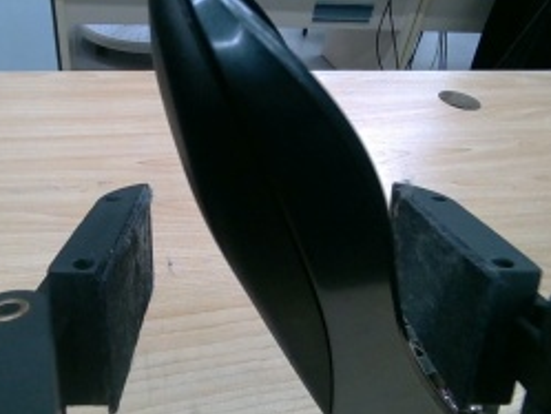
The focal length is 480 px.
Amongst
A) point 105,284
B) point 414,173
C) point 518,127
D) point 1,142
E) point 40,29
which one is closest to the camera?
point 105,284

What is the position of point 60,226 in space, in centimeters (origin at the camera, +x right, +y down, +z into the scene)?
(-14.8, 1.4, 31.7)

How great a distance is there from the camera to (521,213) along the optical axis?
0.425 metres

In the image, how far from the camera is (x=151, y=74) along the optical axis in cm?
52.0

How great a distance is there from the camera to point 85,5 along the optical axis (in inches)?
52.87

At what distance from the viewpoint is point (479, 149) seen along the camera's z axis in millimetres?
506

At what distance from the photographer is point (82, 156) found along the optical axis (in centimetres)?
38.3

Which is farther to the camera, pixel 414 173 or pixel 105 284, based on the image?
pixel 414 173

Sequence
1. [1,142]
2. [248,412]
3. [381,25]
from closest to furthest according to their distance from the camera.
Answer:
[248,412] < [1,142] < [381,25]

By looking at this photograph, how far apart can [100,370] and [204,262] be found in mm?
247

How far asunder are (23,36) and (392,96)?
1136 mm

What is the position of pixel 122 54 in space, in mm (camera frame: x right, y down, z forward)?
(-633, -633, 1915)

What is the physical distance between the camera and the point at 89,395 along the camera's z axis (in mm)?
71

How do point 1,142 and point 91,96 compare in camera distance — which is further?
point 91,96

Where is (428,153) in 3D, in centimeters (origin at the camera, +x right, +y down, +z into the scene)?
(14.5, -5.2, 48.0)

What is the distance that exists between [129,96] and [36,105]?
90 millimetres

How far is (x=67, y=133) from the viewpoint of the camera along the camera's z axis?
0.404 m

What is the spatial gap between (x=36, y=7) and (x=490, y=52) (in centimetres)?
133.2

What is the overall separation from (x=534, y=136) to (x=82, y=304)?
580 millimetres

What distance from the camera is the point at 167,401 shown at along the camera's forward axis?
23.8 cm

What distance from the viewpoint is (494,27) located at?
1.482 m

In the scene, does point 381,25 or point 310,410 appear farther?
point 381,25

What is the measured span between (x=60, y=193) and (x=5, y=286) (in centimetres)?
9.2
